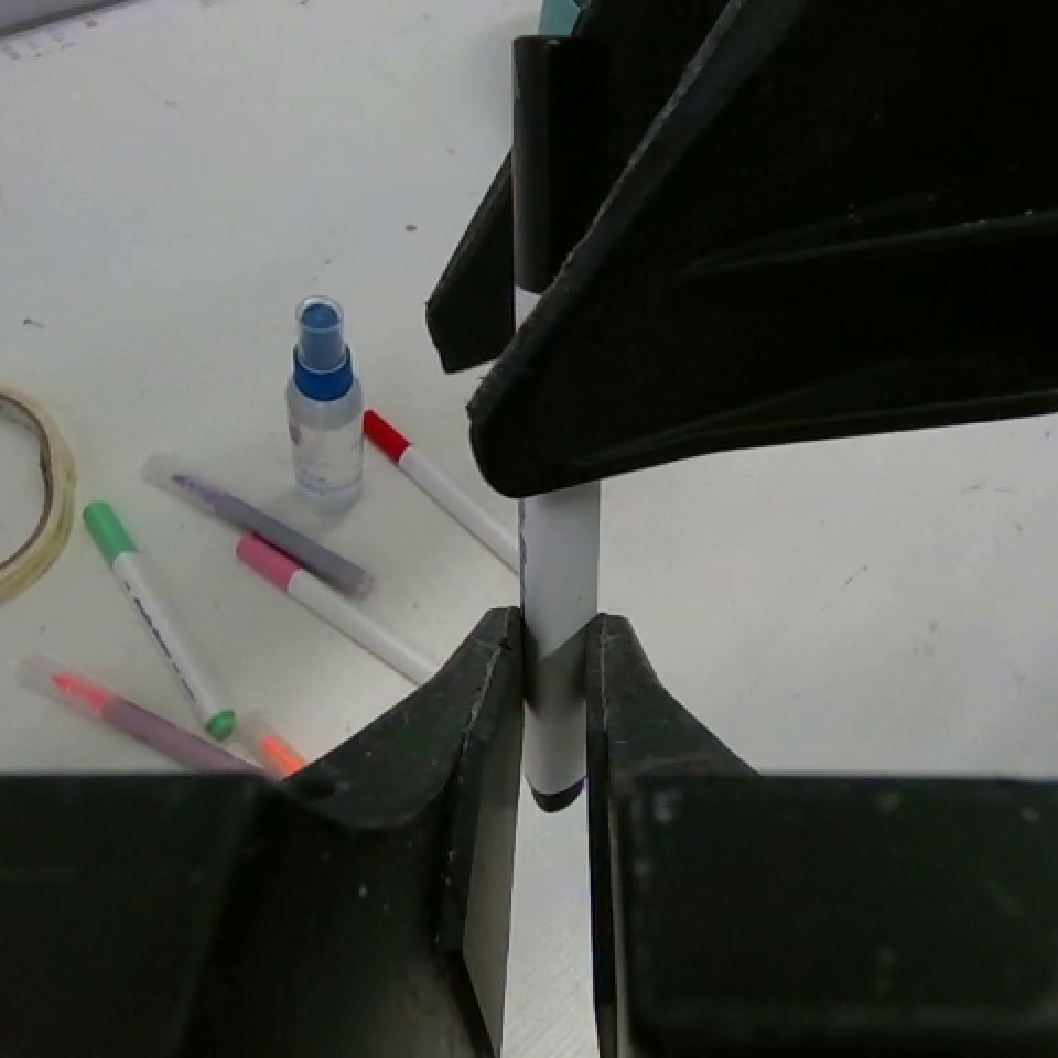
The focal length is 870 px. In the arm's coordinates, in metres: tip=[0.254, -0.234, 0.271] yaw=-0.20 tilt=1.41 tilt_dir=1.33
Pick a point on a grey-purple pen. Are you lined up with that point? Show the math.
Grey-purple pen: pixel (208, 497)
Going straight down, the gripper lands at: (560, 634)
Error right in the image ≈ -0.121 m
Error up in the image ≈ 0.156 m
Image right, in the arm's axes = (cos(yaw), sin(yaw)) = (cos(-0.20), sin(-0.20)) = (0.980, -0.199)
Image up, in the arm's axes = (-sin(yaw), cos(yaw)) = (0.199, 0.980)
Move = error right × image right + error up × image up = -0.121 × (0.980, -0.199) + 0.156 × (0.199, 0.980) = (-0.088, 0.177) m
Target = tip + move = (0.254, -0.234) + (-0.088, 0.177) = (0.166, -0.057) m
Length of the move = √((-0.088)² + 0.177²) = 0.198 m
Lined up (within 0.02 m)? 0.198 ≥ 0.02, so no
